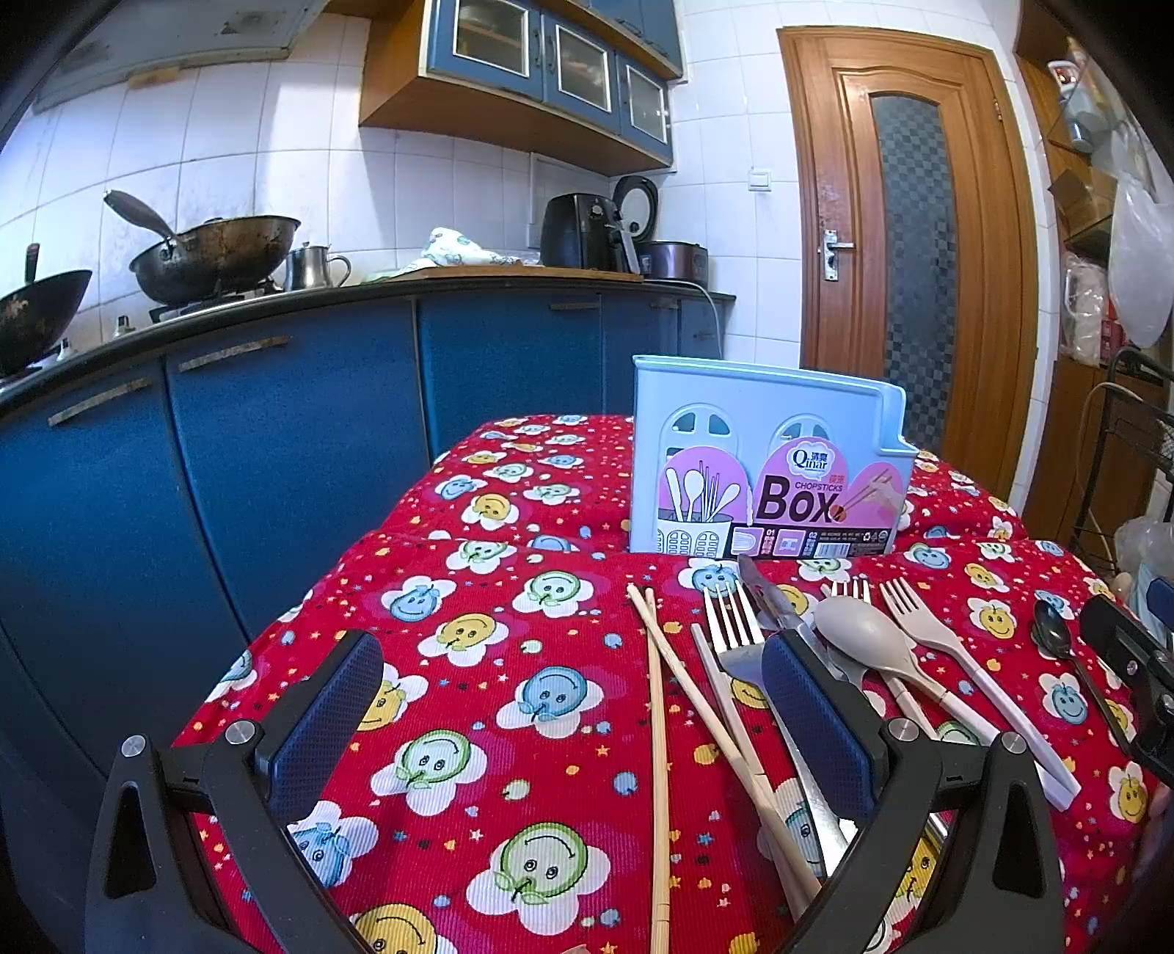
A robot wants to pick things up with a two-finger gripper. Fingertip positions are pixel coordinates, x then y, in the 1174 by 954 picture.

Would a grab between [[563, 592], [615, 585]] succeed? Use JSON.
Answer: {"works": false, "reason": "misses"}

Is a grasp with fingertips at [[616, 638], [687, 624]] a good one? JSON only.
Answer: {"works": true}

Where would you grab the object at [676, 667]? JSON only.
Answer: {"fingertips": [[627, 647], [685, 633]]}

